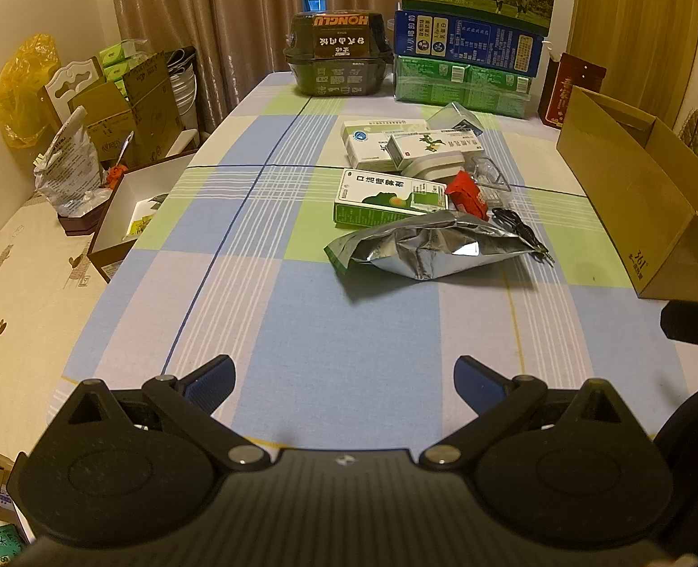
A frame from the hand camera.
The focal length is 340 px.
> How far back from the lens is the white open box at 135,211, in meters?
The depth is 0.80m.
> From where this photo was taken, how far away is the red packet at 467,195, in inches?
Looks like 13in.
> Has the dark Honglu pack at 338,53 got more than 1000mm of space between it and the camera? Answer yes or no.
no
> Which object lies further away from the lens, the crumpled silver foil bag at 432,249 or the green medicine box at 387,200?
I'd go with the green medicine box.
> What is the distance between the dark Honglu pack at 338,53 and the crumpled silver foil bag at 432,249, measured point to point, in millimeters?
About 458mm, straight-line.
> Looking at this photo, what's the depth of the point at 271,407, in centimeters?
Its depth is about 23cm.
